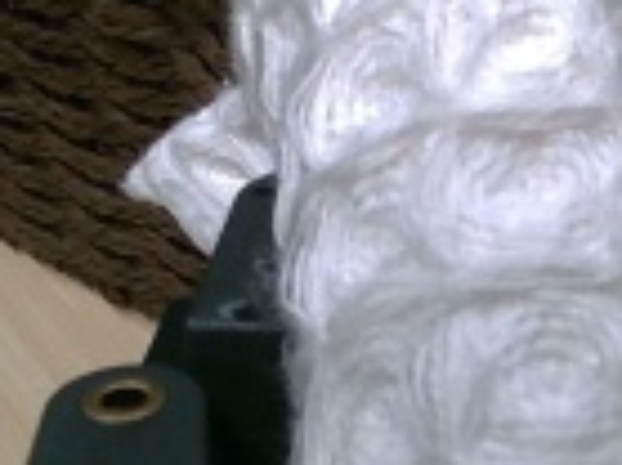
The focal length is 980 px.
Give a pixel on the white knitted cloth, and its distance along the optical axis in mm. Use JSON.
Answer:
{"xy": [525, 283], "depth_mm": 62}

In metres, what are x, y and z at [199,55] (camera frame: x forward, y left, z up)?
(0.157, 0.018, 0.029)

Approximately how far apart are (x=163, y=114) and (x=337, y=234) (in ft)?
0.376

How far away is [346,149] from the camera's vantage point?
0.232 feet

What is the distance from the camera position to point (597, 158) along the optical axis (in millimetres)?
63

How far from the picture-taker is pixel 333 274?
2.74 inches

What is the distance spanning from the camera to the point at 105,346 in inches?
9.67

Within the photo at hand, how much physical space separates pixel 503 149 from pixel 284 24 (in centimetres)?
2.4

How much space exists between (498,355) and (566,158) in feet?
0.045

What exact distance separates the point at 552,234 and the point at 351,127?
17mm

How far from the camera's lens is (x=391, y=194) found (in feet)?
0.222

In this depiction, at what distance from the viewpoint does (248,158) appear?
108mm

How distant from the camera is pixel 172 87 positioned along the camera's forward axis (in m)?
0.172

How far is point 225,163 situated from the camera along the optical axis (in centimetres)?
11.0

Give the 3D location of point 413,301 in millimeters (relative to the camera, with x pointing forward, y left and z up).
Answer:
(65, -7, -5)
